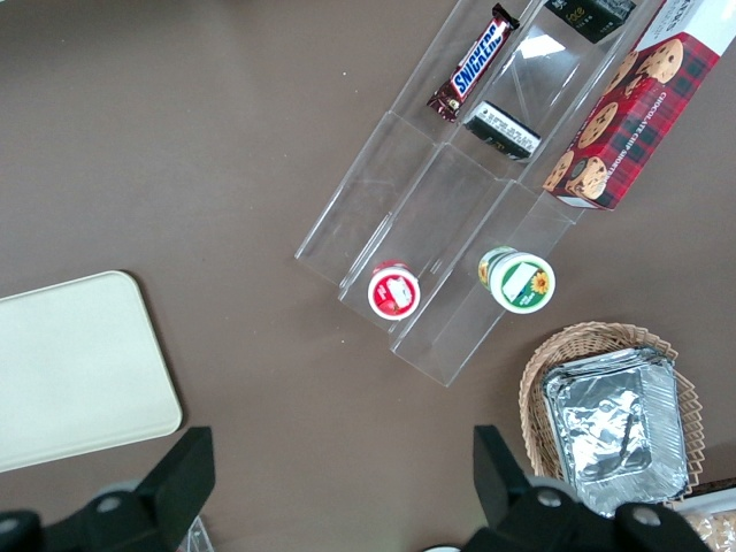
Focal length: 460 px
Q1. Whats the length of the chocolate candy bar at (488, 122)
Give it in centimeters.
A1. 7.6

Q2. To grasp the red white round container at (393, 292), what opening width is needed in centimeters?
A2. 4.7

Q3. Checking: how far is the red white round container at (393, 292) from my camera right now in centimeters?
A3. 42.3

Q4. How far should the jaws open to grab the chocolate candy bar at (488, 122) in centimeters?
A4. 3.4

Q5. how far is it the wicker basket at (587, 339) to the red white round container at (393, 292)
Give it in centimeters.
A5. 34.1

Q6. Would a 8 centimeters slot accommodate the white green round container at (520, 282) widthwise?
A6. yes

